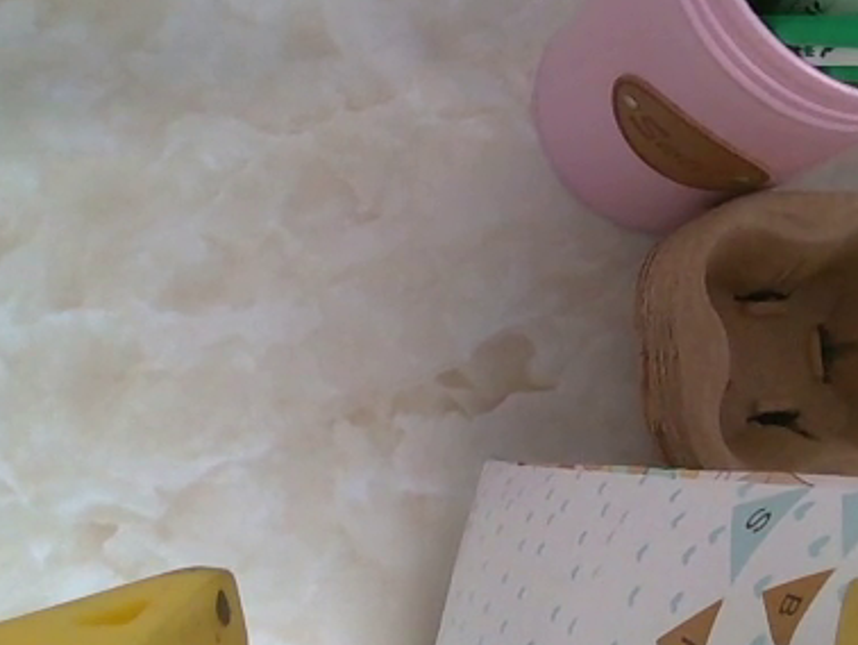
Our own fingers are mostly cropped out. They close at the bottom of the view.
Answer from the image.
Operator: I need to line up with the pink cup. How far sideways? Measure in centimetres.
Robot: right by 4.0
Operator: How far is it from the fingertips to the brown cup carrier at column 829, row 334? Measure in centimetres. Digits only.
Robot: 26.8
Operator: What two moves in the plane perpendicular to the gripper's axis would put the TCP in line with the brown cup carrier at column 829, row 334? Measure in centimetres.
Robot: right by 10.9, down by 9.1
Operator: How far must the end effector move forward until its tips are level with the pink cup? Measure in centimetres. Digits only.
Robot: 19.8
